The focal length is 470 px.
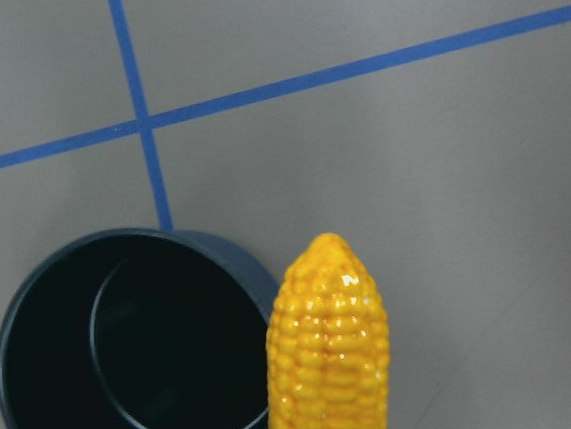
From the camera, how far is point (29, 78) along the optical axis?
360 mm

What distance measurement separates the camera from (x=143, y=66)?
347 millimetres

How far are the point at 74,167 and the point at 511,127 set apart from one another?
31.5 centimetres

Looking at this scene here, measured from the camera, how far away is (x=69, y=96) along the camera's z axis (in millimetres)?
356

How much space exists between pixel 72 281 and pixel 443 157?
262 millimetres

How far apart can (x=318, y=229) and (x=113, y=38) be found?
0.209m

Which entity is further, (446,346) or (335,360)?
(446,346)

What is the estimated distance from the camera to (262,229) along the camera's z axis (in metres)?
0.338

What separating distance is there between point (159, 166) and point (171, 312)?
0.108 metres

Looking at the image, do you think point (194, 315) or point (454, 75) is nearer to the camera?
point (454, 75)

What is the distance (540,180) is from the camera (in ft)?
1.016

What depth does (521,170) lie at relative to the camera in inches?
12.25

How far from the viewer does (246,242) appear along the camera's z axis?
1.115 feet

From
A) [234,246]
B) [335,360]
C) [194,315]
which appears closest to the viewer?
[335,360]

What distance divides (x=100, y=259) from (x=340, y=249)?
22.5 centimetres

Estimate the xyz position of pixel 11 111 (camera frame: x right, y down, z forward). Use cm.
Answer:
(-21.4, -8.1, 36.4)

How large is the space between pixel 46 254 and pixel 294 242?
195 millimetres

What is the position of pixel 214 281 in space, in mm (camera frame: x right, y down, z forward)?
(-51, 48, 337)

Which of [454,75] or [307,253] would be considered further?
[454,75]

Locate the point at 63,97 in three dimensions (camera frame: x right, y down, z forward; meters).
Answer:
(-0.170, -0.090, 0.357)

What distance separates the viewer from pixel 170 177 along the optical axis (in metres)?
0.346

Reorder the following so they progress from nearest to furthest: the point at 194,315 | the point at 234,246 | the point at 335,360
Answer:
the point at 335,360
the point at 234,246
the point at 194,315

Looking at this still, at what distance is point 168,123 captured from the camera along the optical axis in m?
0.345
